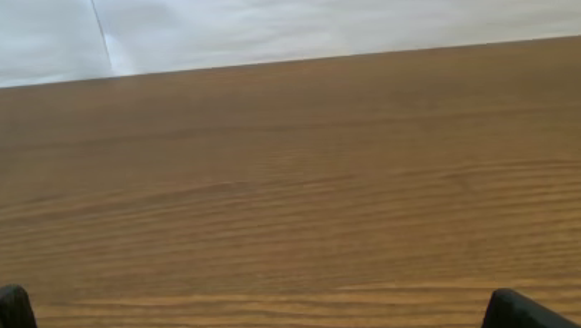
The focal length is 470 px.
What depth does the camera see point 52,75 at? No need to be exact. about 62 centimetres
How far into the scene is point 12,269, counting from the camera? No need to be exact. about 34 centimetres
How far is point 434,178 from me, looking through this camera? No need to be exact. about 40 centimetres
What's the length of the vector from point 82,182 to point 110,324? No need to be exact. about 18 centimetres
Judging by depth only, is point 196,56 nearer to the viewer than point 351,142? no
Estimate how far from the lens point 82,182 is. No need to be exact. about 42 centimetres
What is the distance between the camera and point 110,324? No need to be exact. about 29 centimetres
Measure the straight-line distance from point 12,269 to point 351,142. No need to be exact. about 31 centimetres
